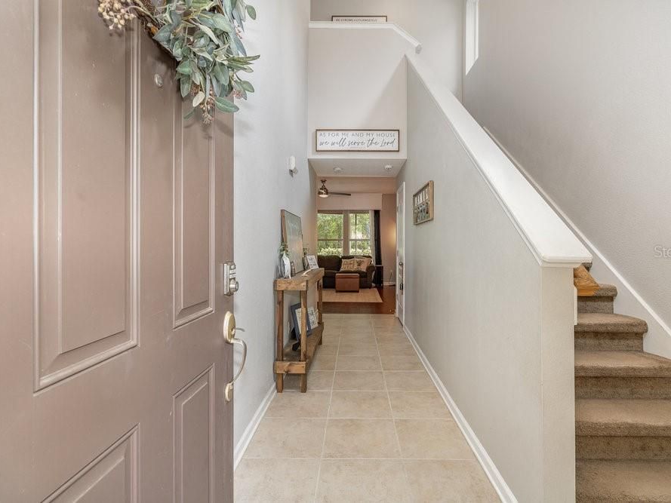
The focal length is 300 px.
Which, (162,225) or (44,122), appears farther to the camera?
(162,225)

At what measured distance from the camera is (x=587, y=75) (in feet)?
7.81

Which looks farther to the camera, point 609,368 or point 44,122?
point 609,368

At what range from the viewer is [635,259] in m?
1.98

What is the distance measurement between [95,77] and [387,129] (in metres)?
3.92

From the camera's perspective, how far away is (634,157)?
1.97 m

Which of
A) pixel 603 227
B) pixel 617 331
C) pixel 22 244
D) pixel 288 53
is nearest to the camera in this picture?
pixel 22 244

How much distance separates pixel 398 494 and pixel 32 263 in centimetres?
178

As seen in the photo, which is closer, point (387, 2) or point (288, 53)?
point (288, 53)

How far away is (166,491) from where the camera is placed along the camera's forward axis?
0.76 m

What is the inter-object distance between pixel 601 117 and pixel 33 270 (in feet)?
10.7

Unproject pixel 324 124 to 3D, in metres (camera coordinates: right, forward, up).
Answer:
(-0.13, 4.10, 1.73)

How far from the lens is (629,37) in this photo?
201cm

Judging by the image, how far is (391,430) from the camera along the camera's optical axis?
2012 millimetres

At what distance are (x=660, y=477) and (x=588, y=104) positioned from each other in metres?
2.54

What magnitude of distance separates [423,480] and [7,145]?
2.02 m

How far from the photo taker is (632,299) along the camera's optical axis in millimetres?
1971

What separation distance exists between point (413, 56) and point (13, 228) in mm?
4568

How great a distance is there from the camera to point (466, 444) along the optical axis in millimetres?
1833

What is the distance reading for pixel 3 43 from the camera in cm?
42

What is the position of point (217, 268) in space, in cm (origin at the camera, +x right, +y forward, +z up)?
(-38, 101, -6)

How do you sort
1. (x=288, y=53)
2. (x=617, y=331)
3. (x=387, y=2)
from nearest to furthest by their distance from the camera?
(x=617, y=331) → (x=288, y=53) → (x=387, y=2)

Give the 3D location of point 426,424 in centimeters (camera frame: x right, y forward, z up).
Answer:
(63, 205, -120)
